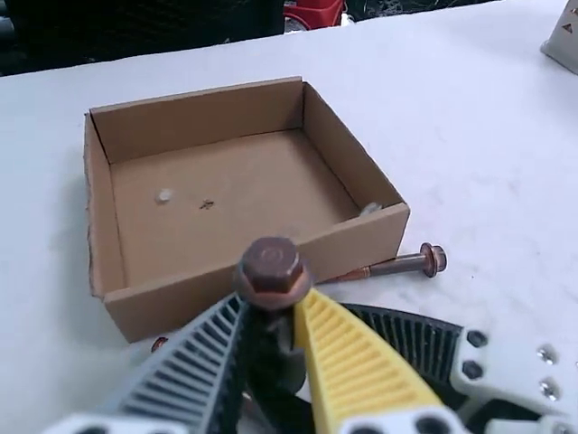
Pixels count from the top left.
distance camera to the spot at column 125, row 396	8 cm.
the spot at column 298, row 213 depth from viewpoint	26 cm.
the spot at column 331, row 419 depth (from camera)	8 cm.
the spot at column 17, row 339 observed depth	21 cm.
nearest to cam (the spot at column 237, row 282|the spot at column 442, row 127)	The spot at column 237, row 282.
